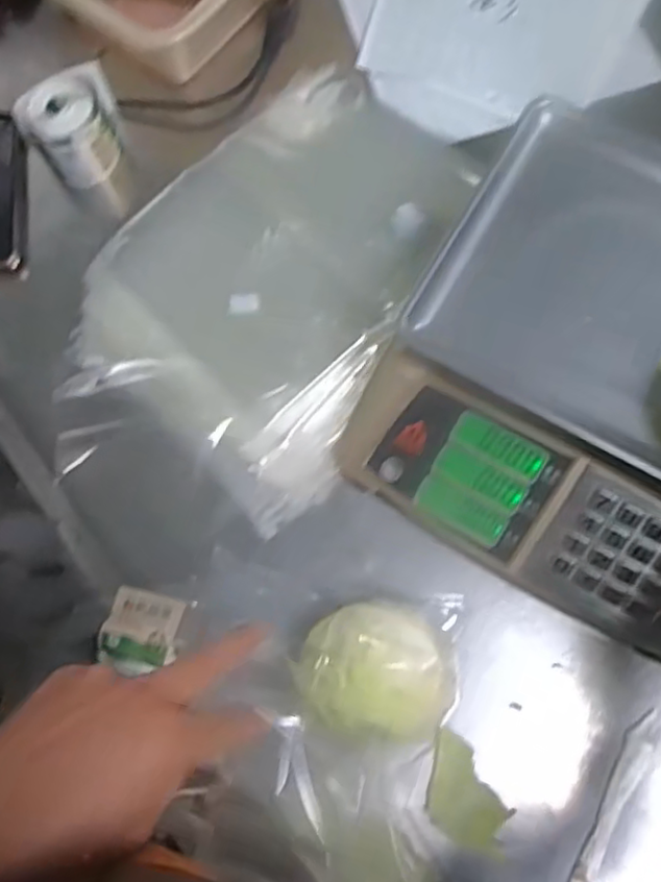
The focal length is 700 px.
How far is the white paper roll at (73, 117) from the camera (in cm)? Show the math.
Edges: (49, 76), (99, 183)
Physical size ≈ 11.9 cm
Size in the image = √((99 − 49)² + (183 − 76)²) = 118 px
Distance from the camera = focal length × physical size ÷ size in the image = 700 × 11.9 ÷ 118 = 70.6 cm
